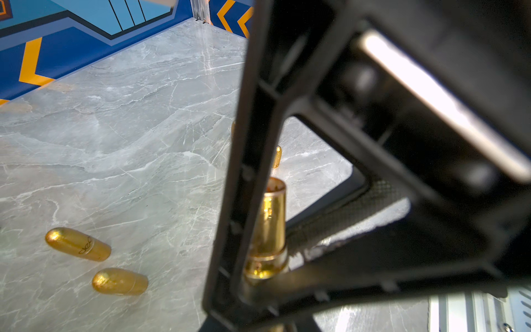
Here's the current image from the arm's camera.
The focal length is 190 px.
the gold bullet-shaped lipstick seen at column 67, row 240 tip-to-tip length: 0.07 metres.
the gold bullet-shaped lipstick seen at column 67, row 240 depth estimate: 0.17 metres.
